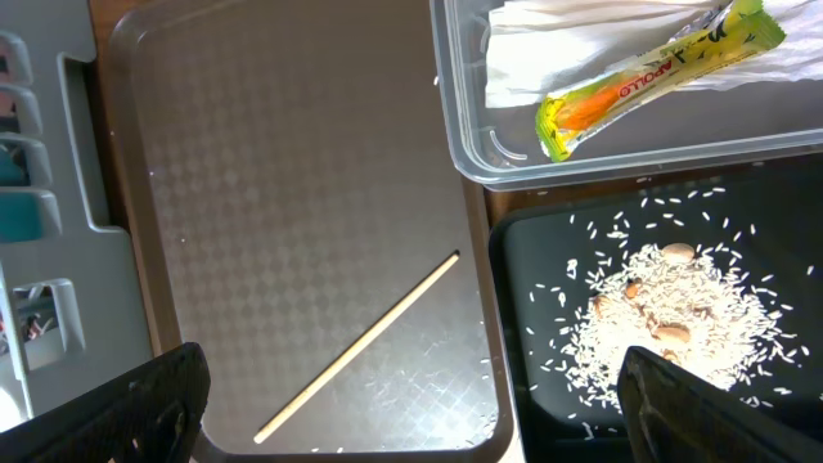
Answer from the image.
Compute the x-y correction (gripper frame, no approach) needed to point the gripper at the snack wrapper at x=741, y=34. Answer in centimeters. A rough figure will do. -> right by 18, then up by 7
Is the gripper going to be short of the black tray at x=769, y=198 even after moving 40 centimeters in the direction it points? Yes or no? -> no
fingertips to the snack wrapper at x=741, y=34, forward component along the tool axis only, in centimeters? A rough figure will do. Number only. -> 18
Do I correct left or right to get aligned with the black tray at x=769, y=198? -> right
